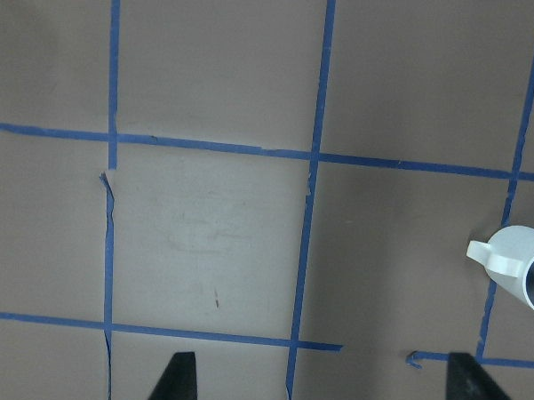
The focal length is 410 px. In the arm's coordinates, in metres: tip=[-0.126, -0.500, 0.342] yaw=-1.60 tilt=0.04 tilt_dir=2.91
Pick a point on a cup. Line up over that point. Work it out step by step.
Cup: at (524, 258)
Where the gripper would land: (299, 222)
Gap right in the picture ≈ 0.234 m
Gap up in the picture ≈ -0.028 m
Picture right, in the arm's axes = (cos(yaw), sin(yaw)) = (cos(-1.60), sin(-1.60)) = (-0.029, -1.000)
Picture up, in the arm's axes = (-sin(yaw), cos(yaw)) = (1.000, -0.029)
Move = gap right * picture right + gap up * picture up = 0.234 * (-0.029, -1.000) + (-0.028) * (1.000, -0.029) = (-0.035, -0.233) m
Target = tip + move = (-0.126, -0.500) + (-0.035, -0.233) = (-0.161, -0.733) m
Length of the move = sqrt((-0.035)^2 + (-0.233)^2) = 0.236 m
Lined up already (within 0.02 m)? 0.236 >= 0.02, so no
